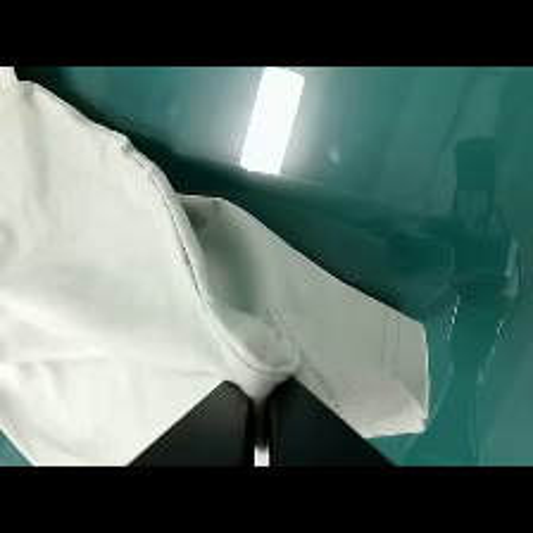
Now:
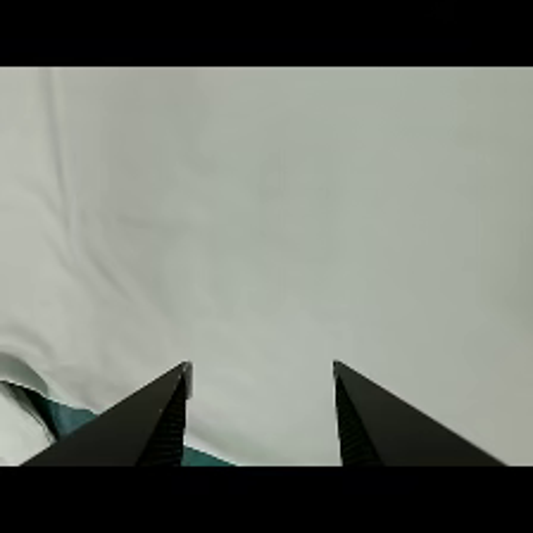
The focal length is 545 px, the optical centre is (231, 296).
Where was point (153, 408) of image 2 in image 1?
on the gripper
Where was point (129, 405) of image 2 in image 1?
on the gripper
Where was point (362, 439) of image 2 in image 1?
on the gripper
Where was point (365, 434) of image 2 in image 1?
on the gripper
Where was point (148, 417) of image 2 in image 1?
on the gripper
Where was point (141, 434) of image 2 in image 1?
on the gripper
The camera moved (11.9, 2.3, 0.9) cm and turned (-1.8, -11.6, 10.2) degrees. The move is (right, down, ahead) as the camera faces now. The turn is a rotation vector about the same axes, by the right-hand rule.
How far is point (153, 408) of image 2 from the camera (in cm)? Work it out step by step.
Same point in image 1: it moves with the camera, so can't triangulate
Depth ≈ 13.2 cm
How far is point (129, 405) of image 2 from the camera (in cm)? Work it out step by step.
Same point in image 1: it moves with the camera, so can't triangulate
Depth ≈ 13.3 cm
